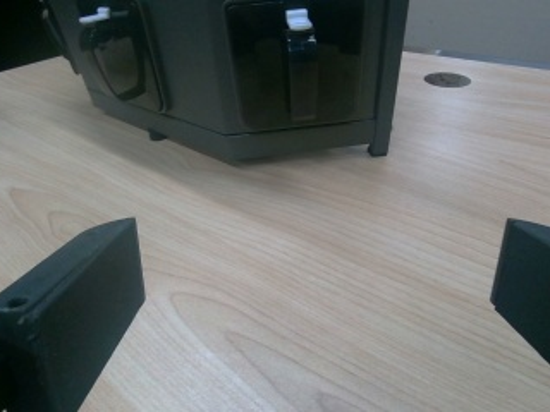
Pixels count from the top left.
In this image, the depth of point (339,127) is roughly 27.8 cm.
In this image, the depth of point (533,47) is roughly 128.5 cm.
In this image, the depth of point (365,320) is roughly 16.9 cm.
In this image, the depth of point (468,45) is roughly 136.5 cm.
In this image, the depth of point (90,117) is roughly 37.9 cm.
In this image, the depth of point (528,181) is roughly 25.9 cm.
